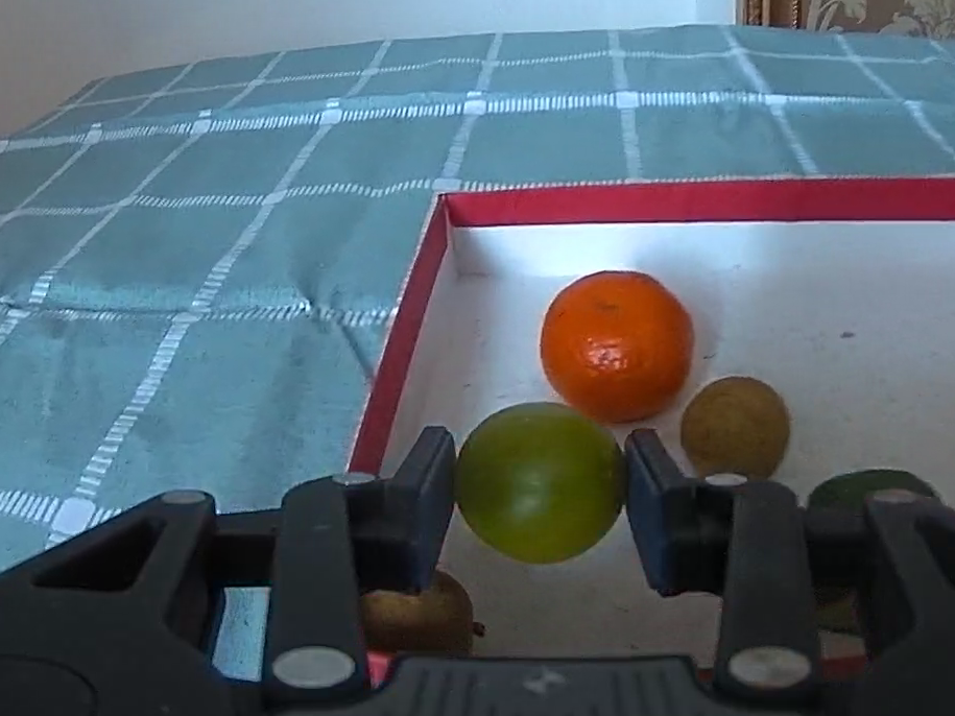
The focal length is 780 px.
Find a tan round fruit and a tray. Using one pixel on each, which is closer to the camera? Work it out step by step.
Tan round fruit: at (734, 426), depth ≈ 18.7 cm
Tray: at (903, 313), depth ≈ 25.7 cm
Comparison: 18.7 < 25.7
Closer to the camera: tan round fruit
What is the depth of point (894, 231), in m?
0.282
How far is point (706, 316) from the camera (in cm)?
26.4
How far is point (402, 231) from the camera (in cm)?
33.5
